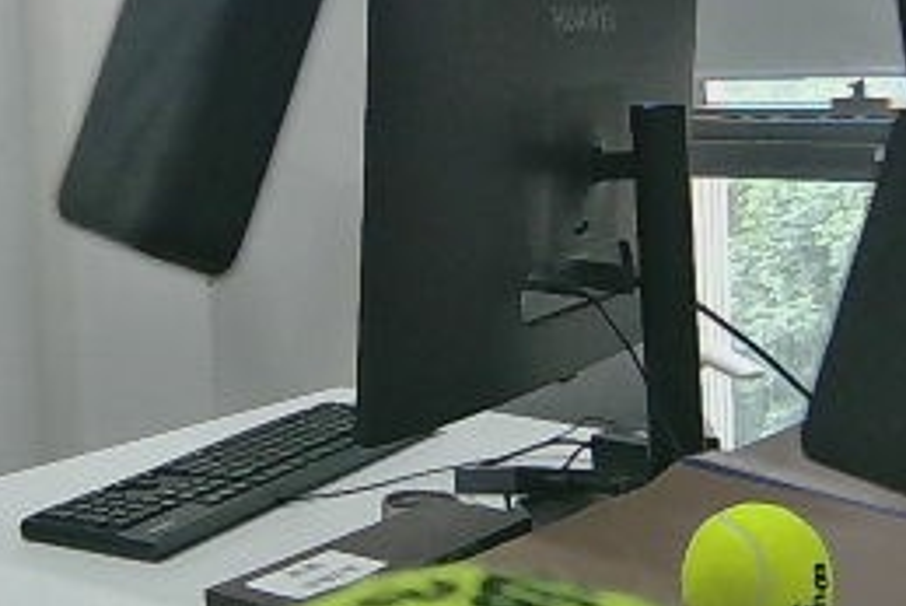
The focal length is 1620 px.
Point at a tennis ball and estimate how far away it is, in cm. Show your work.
Location: (757, 562)
Endpoints: (683, 579), (830, 579)
Apparent size = 830 - 683 = 147 px
Physical size ≈ 6.5 cm
Depth = focal length · physical size / apparent size = 1620 · 6.5 / 147 = 71.6 cm
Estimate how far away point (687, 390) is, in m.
1.158
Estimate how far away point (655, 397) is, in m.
1.166
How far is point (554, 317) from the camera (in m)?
1.194
